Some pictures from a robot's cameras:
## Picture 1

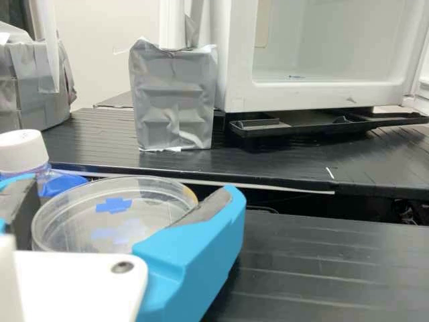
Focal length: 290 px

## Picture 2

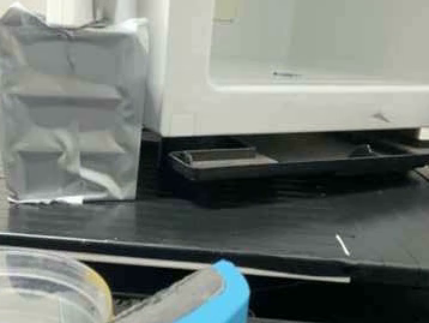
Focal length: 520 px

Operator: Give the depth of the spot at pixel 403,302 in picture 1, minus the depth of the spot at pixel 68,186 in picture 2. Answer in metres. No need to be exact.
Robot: -0.20 metres
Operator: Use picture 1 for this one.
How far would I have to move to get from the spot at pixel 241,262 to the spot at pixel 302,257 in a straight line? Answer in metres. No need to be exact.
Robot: 0.04 metres
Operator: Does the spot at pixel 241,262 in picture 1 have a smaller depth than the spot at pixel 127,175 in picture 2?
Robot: yes
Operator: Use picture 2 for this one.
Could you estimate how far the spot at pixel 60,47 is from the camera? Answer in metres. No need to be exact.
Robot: 0.33 metres
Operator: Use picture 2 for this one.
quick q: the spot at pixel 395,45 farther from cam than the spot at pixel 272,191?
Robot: yes
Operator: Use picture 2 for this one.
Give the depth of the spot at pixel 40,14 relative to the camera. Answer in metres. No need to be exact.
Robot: 0.33 metres
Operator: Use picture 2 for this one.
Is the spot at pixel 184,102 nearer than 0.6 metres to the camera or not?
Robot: yes
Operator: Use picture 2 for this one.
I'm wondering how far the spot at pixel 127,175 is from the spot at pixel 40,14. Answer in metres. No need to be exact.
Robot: 0.12 metres
